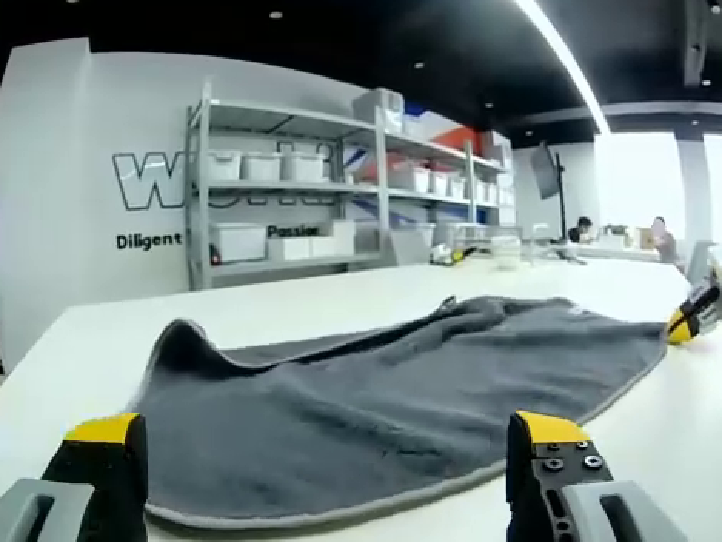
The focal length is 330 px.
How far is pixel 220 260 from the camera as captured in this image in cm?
212.6

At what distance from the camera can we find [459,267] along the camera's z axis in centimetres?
132.0

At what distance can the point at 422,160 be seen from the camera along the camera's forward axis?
3.988 metres

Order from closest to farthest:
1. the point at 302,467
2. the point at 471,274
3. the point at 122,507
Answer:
the point at 122,507 < the point at 302,467 < the point at 471,274

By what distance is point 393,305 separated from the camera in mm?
677

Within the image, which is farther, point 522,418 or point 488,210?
point 488,210

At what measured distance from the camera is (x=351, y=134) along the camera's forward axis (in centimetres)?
285.7

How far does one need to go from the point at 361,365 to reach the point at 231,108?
215.5 cm

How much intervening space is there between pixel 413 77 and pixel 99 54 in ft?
10.280

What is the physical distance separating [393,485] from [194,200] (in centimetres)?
253.1

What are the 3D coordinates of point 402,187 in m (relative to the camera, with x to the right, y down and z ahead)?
(0.424, -0.834, 3.182)

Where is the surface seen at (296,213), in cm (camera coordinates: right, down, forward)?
(-58.4, -52.8, 291.1)

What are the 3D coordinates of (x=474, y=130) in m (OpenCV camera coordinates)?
(1.952, -2.332, 4.889)

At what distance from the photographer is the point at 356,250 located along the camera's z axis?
298.7cm

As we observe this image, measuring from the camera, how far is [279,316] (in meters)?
0.597

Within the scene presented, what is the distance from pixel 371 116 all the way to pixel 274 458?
10.125ft

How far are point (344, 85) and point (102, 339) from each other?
347.4cm

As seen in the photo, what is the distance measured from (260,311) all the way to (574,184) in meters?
6.519

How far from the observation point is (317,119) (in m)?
2.380

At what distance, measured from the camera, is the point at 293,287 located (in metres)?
0.913

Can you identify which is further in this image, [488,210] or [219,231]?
[488,210]

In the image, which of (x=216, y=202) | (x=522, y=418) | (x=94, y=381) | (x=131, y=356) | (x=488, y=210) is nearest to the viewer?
(x=522, y=418)

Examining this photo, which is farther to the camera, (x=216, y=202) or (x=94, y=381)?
(x=216, y=202)
